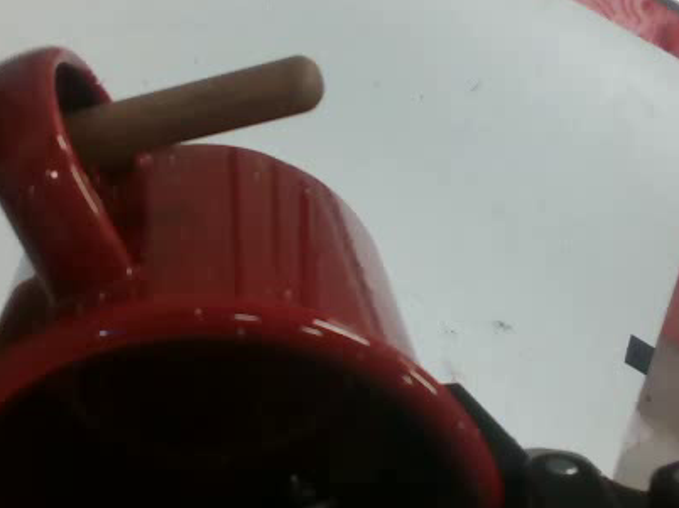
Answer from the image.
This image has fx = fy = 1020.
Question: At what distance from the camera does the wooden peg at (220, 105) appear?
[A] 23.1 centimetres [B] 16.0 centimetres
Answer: B

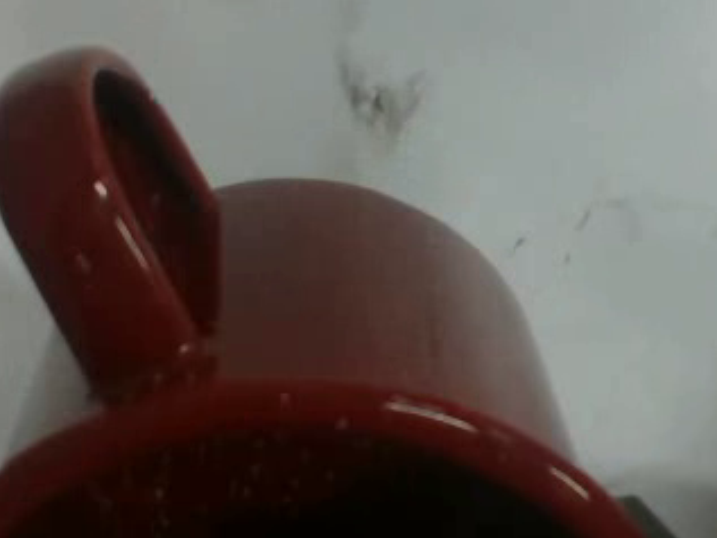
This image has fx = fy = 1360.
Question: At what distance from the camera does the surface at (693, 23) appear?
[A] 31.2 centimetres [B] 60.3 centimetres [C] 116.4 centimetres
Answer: A

